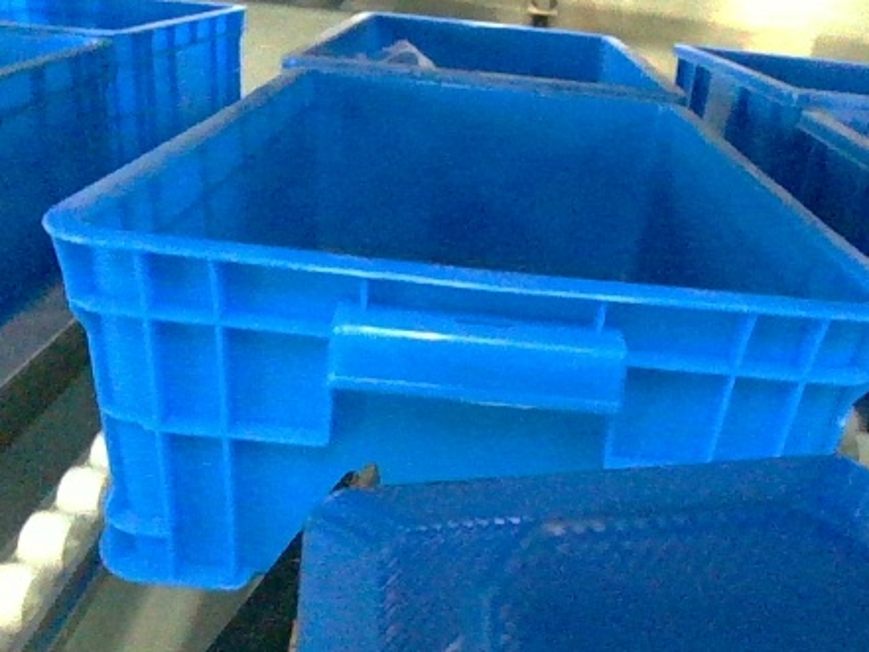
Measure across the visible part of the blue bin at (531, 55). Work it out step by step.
Real size: about 34.7 cm
Endpoints: (322, 38), (650, 65)
Size in the image = sqrt((650 - 322)^2 + (65 - 38)^2) = 329 px
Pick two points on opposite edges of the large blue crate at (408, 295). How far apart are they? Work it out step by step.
Real size: about 32.3 cm
Endpoints: (95, 367), (796, 208)
Size in the image = sqrt((796 - 95)^2 + (367 - 208)^2) = 719 px
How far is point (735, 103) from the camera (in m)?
0.84
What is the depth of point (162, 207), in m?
0.35
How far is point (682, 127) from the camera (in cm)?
60.8
